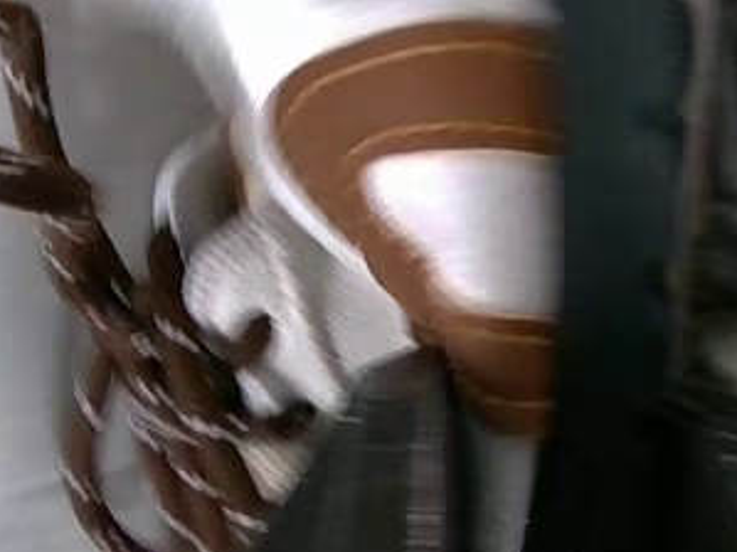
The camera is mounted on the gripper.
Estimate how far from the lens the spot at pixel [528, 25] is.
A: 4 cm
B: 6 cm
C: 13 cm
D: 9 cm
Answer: D
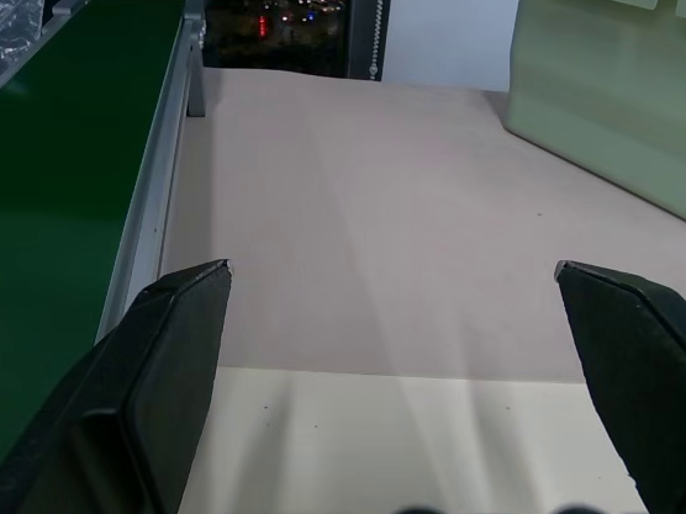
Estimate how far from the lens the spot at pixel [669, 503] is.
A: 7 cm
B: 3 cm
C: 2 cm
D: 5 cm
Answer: A
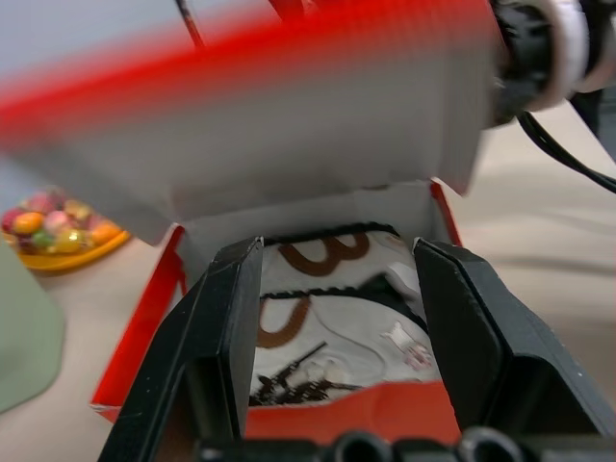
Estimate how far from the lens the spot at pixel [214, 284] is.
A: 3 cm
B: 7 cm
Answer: B
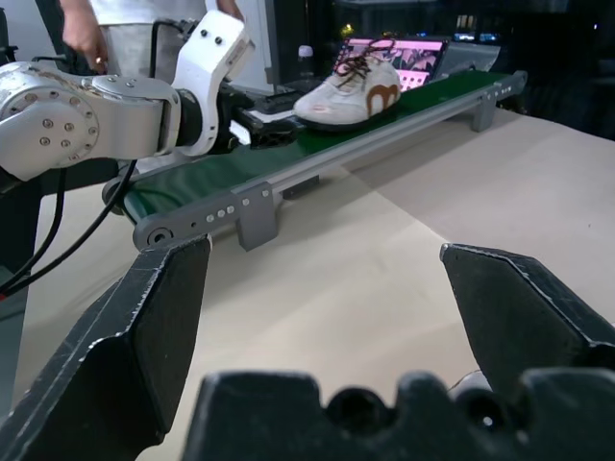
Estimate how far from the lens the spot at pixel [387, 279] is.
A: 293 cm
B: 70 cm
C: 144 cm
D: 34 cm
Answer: D
